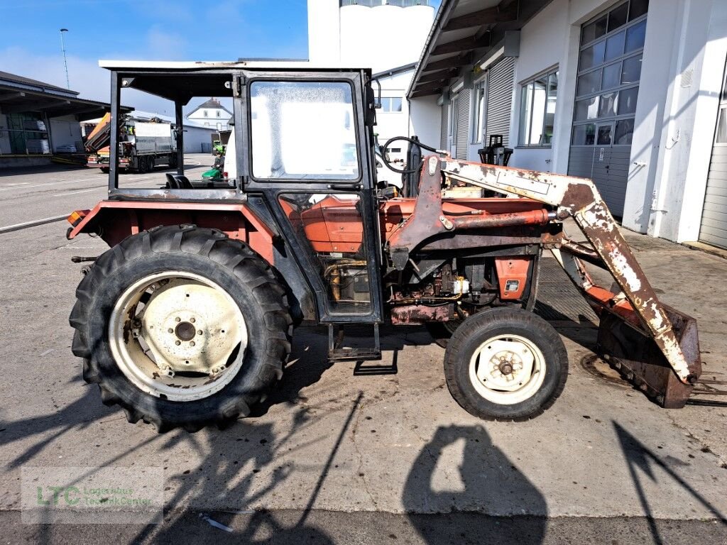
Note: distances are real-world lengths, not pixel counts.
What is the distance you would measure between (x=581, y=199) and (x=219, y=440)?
2.64 metres

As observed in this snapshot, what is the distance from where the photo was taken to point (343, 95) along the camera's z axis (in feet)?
9.72

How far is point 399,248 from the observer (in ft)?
10.3

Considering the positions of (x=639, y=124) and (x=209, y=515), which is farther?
(x=639, y=124)

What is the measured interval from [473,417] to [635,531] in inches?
42.5

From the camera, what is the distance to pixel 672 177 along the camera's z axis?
24.0ft

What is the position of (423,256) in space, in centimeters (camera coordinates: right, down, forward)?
(42, -11, 344)

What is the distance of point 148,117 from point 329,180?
5.94 m

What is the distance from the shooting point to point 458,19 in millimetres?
12352

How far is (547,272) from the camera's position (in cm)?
667

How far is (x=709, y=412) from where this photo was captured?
3225mm

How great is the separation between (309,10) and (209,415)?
30.5 m

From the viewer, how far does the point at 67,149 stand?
36.2m

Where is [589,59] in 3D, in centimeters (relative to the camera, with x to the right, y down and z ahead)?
(447, -422, 976)

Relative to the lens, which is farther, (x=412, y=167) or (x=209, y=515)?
(x=412, y=167)

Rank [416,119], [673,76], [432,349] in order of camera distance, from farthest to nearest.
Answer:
1. [416,119]
2. [673,76]
3. [432,349]

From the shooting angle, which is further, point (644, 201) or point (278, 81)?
point (644, 201)

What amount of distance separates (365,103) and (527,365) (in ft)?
6.35

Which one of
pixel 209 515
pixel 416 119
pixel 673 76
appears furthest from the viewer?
pixel 416 119

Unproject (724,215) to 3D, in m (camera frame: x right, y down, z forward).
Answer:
(4.94, -0.78, 6.75)

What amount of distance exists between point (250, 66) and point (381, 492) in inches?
98.6

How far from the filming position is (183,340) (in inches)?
124

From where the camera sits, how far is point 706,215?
23.4 feet
